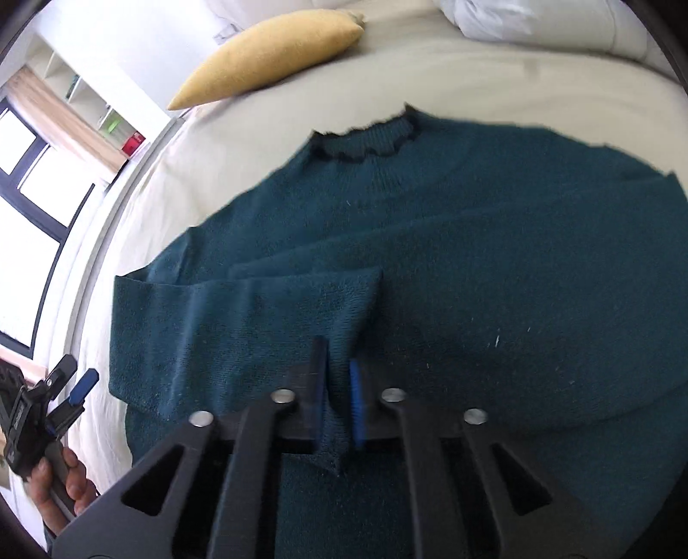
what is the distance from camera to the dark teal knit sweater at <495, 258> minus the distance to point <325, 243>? Close to -0.046 metres.
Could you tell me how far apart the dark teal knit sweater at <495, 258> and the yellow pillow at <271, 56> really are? I'd say 0.440 metres.
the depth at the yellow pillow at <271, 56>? Looks like 0.311 metres.
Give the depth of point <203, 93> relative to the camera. Maybe 0.375 metres.
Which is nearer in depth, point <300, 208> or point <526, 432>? Point <526, 432> is in front.
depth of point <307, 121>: Approximately 0.256 metres.
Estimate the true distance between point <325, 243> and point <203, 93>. That's roughly 0.467 metres.
